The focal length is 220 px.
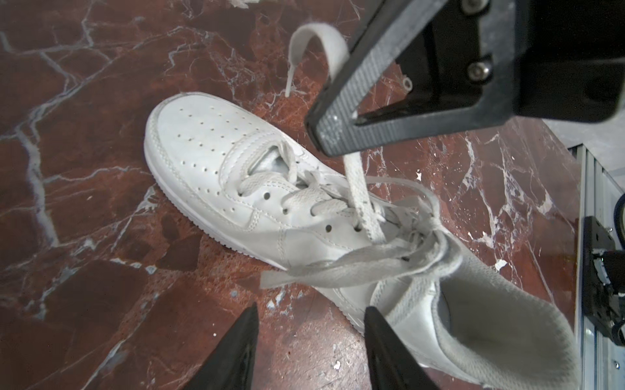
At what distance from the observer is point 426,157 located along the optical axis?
29.9cm

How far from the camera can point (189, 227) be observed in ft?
0.56

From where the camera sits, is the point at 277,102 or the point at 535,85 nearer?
the point at 535,85

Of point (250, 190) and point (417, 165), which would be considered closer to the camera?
point (250, 190)

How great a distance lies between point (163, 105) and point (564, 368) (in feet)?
0.82

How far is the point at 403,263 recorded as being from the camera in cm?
10.4

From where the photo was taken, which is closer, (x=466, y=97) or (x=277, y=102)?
(x=466, y=97)

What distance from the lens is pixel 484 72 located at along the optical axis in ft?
0.27

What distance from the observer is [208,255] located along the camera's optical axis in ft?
0.56

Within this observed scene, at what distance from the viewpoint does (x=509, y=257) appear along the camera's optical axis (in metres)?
0.30

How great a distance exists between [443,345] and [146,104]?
0.26 meters

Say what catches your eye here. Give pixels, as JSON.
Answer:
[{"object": "lace", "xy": [358, 189]}]

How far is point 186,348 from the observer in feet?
0.49

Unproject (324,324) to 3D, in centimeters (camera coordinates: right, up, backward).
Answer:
(1.1, -10.4, -18.7)

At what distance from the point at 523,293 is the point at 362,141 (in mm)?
116

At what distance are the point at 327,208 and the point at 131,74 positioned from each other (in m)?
0.20

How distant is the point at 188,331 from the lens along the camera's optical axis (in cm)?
15.2

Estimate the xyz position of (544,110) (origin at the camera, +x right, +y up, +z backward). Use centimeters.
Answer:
(8.8, 3.0, -8.3)
